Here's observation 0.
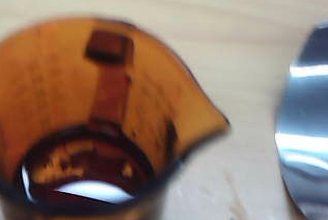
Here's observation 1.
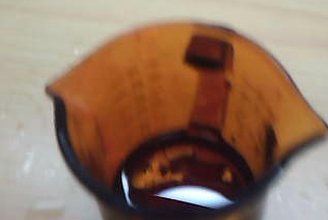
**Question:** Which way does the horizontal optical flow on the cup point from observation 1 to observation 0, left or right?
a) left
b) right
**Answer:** a) left

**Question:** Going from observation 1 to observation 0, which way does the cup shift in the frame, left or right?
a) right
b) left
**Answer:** b) left

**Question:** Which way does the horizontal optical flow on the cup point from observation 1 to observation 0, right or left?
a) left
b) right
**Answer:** a) left

